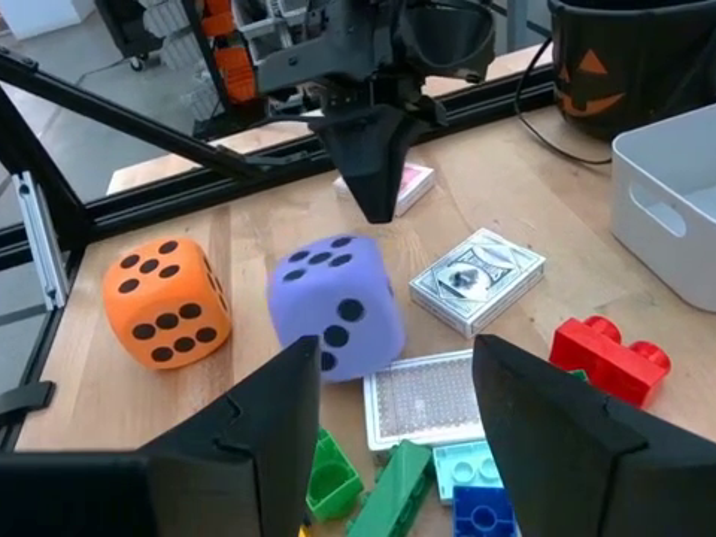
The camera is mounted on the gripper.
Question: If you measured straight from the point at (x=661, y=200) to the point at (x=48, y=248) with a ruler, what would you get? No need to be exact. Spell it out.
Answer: five hundred seventy millimetres

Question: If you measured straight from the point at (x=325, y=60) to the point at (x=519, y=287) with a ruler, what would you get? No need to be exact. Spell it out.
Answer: two hundred twenty-seven millimetres

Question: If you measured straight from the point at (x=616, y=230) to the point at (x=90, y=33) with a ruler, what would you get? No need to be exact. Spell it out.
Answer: five thousand six hundred thirty-seven millimetres

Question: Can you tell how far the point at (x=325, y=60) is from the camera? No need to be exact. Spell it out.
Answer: two hundred fifty-one millimetres

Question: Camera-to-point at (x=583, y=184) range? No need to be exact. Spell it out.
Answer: four hundred seventy-one millimetres

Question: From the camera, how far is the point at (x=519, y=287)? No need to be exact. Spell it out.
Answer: three hundred seventy-seven millimetres

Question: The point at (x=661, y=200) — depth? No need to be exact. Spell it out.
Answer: three hundred thirty-seven millimetres

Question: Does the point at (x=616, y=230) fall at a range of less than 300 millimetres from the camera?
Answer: nope

